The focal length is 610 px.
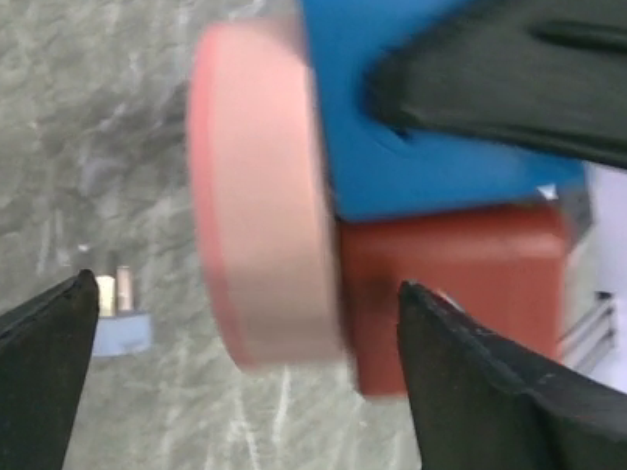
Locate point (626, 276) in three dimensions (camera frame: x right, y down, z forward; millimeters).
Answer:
(368, 48, 743)

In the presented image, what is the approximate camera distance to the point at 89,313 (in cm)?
14.0

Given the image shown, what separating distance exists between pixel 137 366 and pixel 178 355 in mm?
24

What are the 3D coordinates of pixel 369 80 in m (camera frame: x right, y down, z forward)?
(0.012, -0.033, 0.130)

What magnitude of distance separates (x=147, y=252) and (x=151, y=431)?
3.60 inches

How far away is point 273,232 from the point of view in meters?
0.140

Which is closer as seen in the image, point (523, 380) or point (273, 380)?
point (523, 380)

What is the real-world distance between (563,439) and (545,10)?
0.279ft

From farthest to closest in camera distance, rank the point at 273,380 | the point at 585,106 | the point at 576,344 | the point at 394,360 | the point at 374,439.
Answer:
the point at 576,344 → the point at 374,439 → the point at 273,380 → the point at 394,360 → the point at 585,106

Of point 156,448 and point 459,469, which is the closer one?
point 459,469

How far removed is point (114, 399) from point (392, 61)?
0.228 metres

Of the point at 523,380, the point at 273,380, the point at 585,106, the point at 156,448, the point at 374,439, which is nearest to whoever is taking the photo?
the point at 523,380

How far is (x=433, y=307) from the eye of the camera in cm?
12.2

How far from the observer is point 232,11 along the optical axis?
0.319 meters

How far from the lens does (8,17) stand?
237 mm

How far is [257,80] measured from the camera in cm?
13.7

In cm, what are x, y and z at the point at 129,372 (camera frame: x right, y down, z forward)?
(-9.0, 6.7, 29.3)

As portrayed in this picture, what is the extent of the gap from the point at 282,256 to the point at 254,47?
4.9cm

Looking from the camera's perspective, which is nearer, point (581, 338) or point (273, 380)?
point (273, 380)

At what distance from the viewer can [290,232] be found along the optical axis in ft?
0.462

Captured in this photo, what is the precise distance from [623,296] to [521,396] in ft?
2.477

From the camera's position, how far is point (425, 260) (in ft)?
0.513

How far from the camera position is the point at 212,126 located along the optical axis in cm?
13.6
